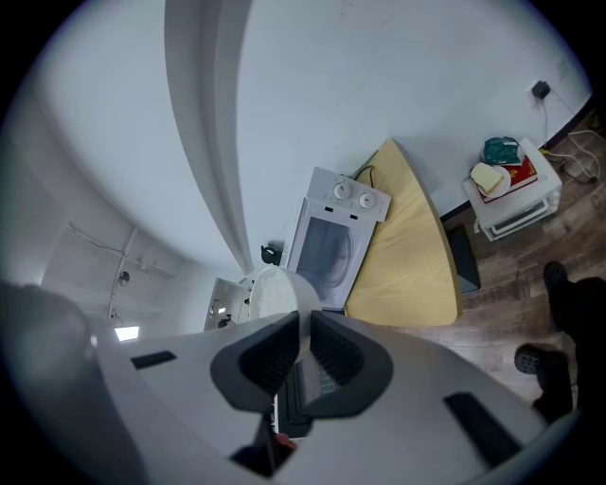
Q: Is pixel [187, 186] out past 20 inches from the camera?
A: yes
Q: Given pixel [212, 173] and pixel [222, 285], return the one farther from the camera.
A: pixel [222, 285]
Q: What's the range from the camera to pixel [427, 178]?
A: 21.2 inches
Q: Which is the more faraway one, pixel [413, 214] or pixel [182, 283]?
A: pixel [182, 283]
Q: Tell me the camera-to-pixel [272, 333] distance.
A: 2.7 inches
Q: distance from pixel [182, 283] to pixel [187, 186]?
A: 125.9 inches
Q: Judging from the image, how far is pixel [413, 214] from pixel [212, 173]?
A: 37.6 inches
